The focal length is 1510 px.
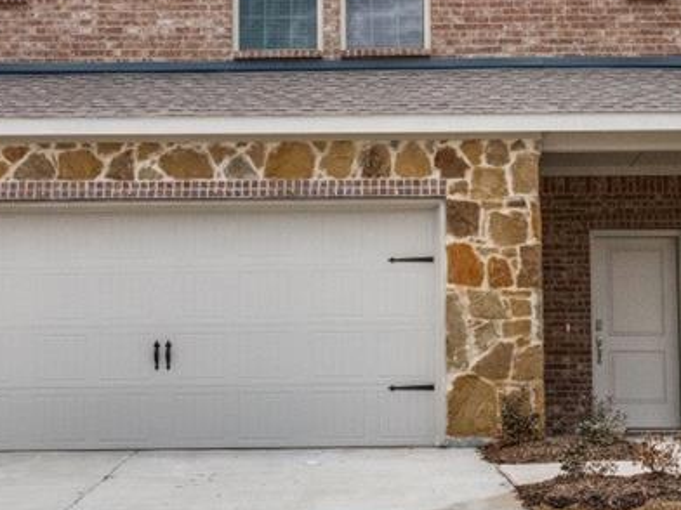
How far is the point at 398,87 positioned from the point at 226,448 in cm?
373

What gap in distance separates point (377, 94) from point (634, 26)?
2.99 metres

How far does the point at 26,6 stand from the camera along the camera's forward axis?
15.3m

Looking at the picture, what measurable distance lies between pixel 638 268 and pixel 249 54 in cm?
483

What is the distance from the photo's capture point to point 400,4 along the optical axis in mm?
15333

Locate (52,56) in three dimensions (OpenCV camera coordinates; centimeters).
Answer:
(-292, -202, 1522)

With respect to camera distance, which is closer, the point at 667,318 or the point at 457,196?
the point at 457,196

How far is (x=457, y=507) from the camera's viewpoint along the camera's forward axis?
32.9ft

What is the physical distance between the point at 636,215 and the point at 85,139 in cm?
614

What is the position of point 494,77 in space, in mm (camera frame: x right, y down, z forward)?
(1501, -1739, 14660)

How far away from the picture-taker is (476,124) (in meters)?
13.4

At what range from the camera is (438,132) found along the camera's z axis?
1347 centimetres

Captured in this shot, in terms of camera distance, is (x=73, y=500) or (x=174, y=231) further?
(x=174, y=231)

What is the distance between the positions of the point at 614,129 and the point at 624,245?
3.15m

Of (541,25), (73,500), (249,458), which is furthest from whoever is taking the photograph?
(541,25)

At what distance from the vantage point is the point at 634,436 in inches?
624

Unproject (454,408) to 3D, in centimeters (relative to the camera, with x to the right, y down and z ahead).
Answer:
(101, 135, 1344)

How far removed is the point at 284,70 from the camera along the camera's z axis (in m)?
15.0

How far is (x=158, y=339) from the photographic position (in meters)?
13.7

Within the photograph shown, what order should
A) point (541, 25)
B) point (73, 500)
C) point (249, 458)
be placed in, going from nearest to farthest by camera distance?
point (73, 500), point (249, 458), point (541, 25)

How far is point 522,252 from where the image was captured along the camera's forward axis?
535 inches

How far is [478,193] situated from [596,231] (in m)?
3.03
